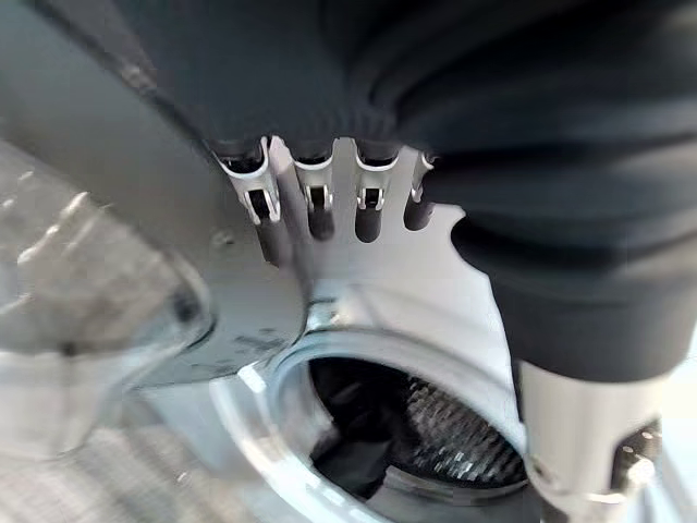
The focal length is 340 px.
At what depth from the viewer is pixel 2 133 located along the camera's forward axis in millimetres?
120

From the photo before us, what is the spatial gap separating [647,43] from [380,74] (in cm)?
4.2

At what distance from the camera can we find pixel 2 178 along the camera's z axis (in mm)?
133

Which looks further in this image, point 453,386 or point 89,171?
point 453,386

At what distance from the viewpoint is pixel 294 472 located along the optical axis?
0.539 m

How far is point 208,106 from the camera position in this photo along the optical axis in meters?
0.083

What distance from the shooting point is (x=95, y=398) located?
234mm

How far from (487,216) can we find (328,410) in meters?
0.500

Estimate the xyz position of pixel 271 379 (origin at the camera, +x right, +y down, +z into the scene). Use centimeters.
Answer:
(-11.1, 13.1, 45.2)

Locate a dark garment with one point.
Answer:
(359, 440)

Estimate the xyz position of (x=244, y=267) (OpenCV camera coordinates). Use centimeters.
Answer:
(-7.1, -0.9, 21.9)

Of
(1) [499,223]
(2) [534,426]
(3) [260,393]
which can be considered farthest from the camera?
(3) [260,393]

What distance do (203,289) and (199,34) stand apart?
0.177 meters

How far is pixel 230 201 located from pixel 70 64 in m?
0.075

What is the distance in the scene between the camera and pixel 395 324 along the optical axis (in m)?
0.325

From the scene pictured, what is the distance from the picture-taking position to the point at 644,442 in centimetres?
8.9

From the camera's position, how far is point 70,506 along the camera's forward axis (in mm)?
468

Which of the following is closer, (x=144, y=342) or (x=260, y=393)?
(x=144, y=342)
